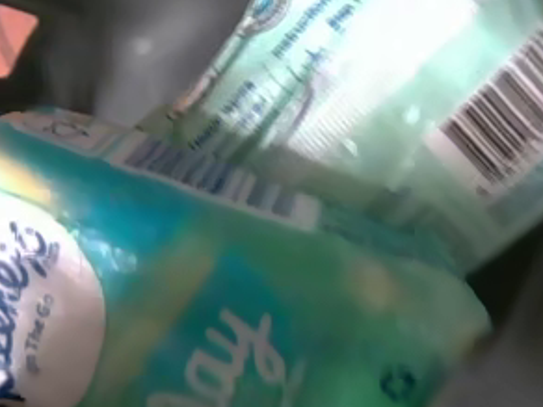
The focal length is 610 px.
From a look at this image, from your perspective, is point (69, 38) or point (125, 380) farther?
point (69, 38)

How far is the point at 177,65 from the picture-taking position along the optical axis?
0.469ft

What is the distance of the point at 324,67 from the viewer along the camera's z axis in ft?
0.326

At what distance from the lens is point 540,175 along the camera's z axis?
9.8 centimetres

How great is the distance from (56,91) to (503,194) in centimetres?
10.6

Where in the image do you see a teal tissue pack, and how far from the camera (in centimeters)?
(196,357), 8.3 centimeters

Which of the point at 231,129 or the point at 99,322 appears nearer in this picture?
the point at 99,322

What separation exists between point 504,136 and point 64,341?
7.5 cm

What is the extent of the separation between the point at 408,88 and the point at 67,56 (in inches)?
3.36

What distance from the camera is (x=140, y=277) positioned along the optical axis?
82mm

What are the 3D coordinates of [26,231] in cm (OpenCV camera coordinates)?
(-3.4, 0.4, 8.4)

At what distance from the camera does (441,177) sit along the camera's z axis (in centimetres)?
9.9

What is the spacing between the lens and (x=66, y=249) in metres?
0.083

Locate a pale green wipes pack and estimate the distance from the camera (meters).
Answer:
[437, 41], 0.096 meters

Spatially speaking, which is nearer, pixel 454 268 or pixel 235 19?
pixel 454 268

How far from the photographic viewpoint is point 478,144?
0.098 meters

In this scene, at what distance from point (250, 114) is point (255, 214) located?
24mm

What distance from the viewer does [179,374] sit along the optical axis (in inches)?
3.30

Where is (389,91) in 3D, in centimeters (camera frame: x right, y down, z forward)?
(1.9, -1.8, 9.8)
